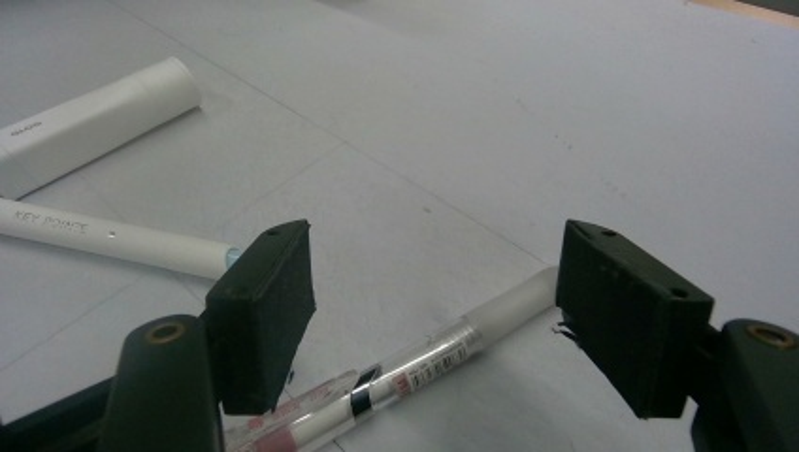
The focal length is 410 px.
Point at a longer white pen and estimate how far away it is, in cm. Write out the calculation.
Pixel: (174, 251)
Opposite edges: (114, 256), (121, 223)
Span in the image = √((121 - 114)² + (256 - 223)²) = 34 px
Physical span ≈ 1.2 cm
Depth = focal length × physical span / span in the image = 410 × 1.2 / 34 = 14.5 cm
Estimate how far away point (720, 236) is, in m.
0.166
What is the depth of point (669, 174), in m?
0.188
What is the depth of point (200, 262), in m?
0.136
